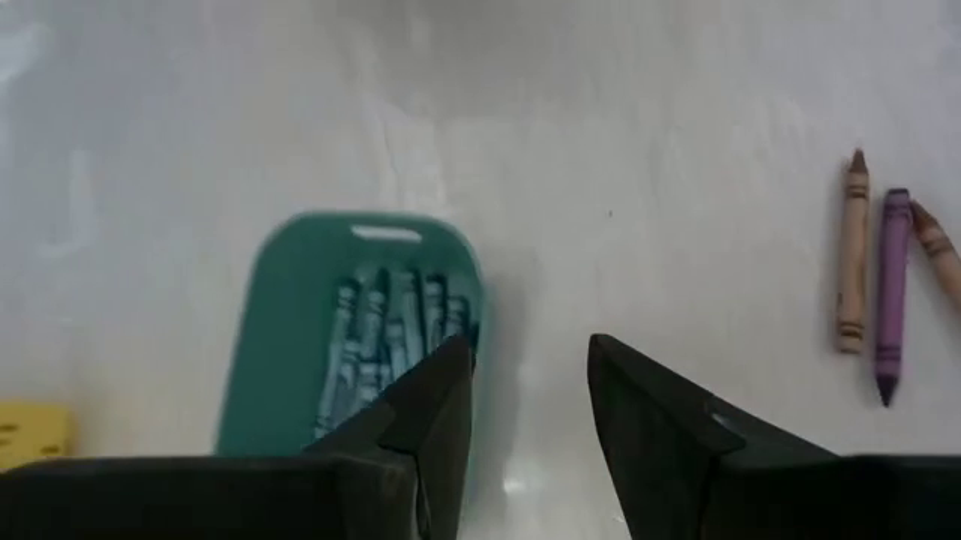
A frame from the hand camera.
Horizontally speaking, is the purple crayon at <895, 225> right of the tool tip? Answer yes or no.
Yes.
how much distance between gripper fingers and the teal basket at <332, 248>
Roughly 6.1 in.
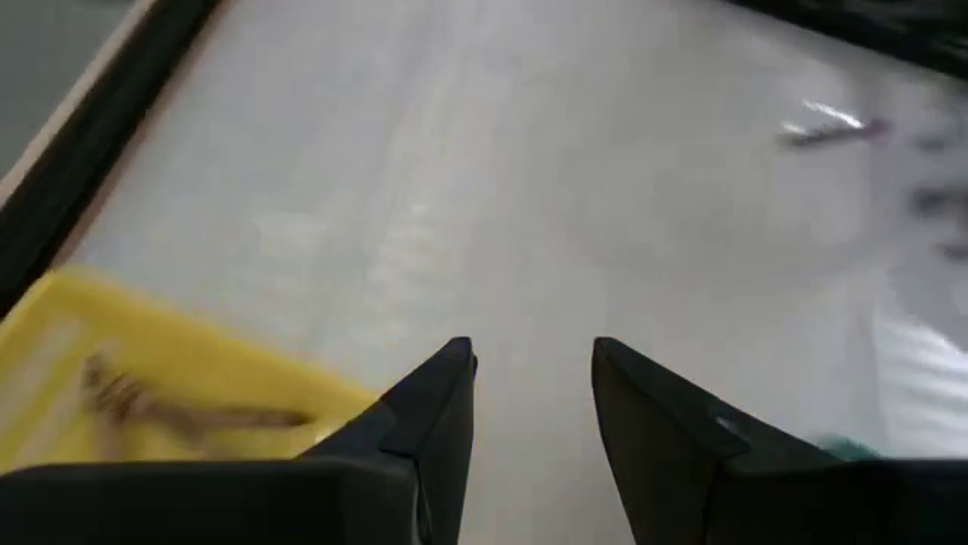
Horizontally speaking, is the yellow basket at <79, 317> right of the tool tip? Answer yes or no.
No.
